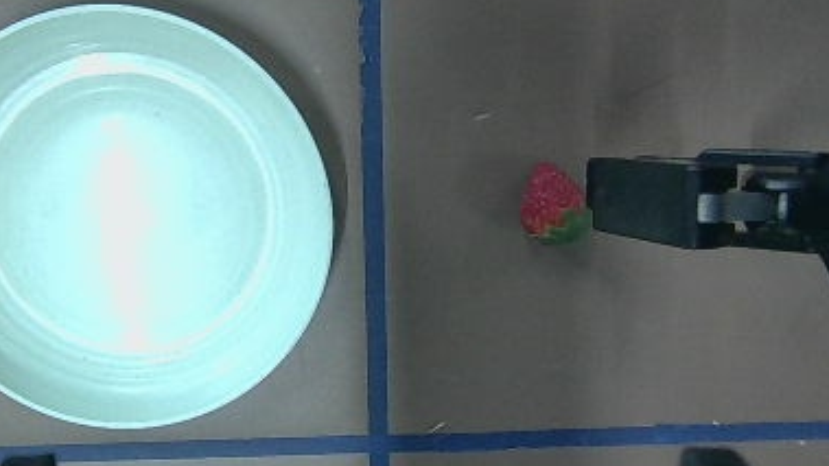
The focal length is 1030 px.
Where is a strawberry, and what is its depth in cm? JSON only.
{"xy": [554, 215], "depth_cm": 45.6}
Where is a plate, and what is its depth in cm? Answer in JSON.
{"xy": [117, 211], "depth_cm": 48.0}
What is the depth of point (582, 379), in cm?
50.3
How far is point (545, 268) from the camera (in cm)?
48.9
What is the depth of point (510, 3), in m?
0.46
